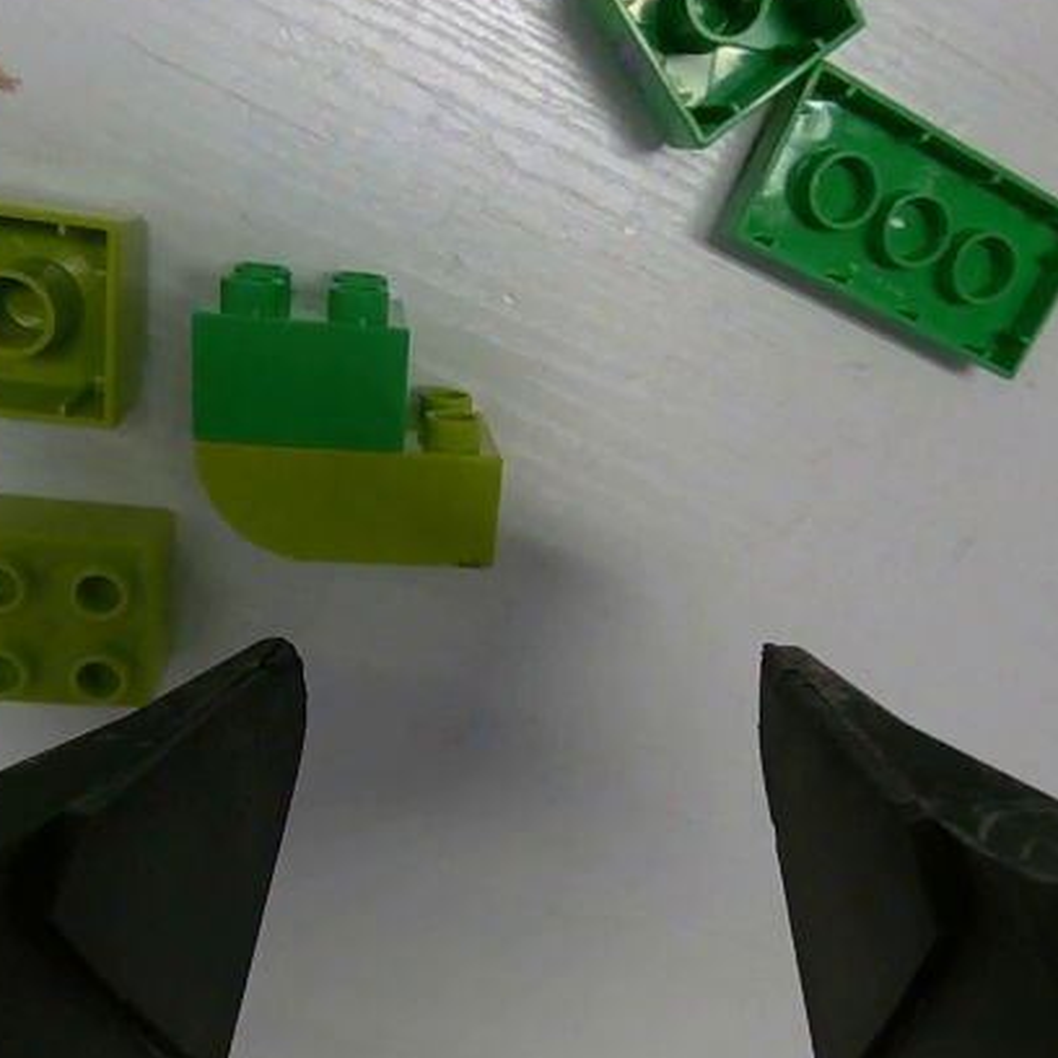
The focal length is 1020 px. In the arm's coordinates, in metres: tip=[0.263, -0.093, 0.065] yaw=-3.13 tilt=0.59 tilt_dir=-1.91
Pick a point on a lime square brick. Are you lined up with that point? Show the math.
Lime square brick: pixel (16, 302)
Spot straight below the gripper: (476, 548)
Error right in the picture ≈ -0.071 m
Error up in the picture ≈ 0.051 m
Picture right, in the arm's axes = (cos(yaw), sin(yaw)) = (cos(-3.13), sin(-3.13)) = (-1.000, -0.012)
Picture up, in the arm's axes = (-sin(yaw), cos(yaw)) = (0.012, -1.000)
Move = error right · picture right + error up · picture up = -0.071 · (-1.000, -0.012) + 0.051 · (0.012, -1.000) = (0.072, -0.050) m
Goal = tip + move = (0.263, -0.093) + (0.072, -0.050) = (0.335, -0.143) m
Length of the move = √(0.072² + (-0.050)²) = 0.088 m
Lined up (within 0.02 m)? 0.088 ≥ 0.02, so no
